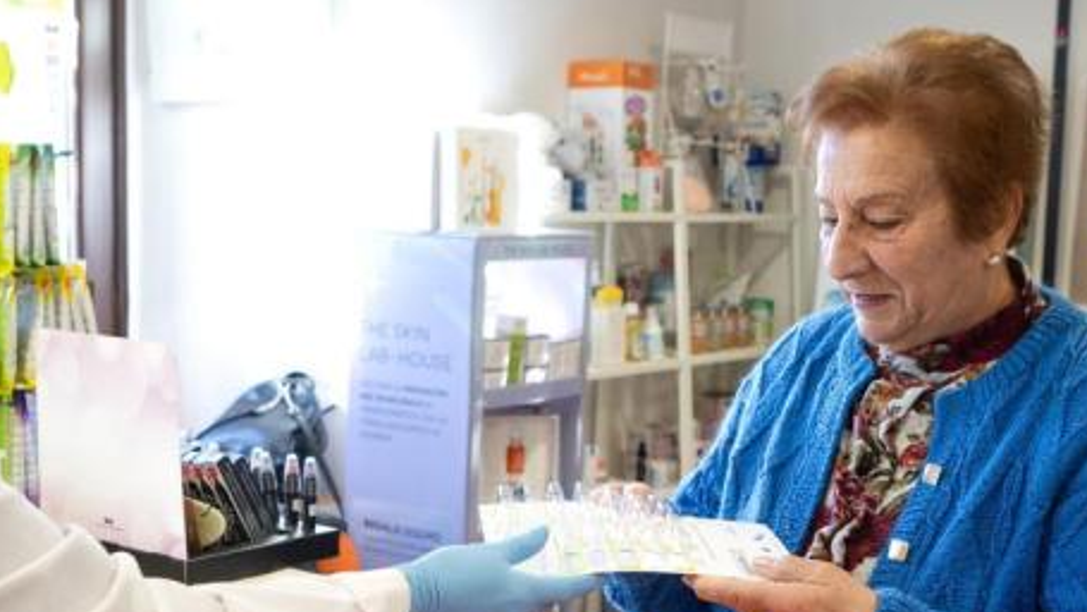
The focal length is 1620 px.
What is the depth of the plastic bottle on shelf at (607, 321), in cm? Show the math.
Edge pixels: (610, 283), (608, 366)
Physical size ≈ 20.0 cm
Size in pixels = √((610 - 608)² + (366 - 283)²) = 83 px
Distance = focal length × physical size / size in pixels = 1620 × 20.0 / 83 = 390.4 cm
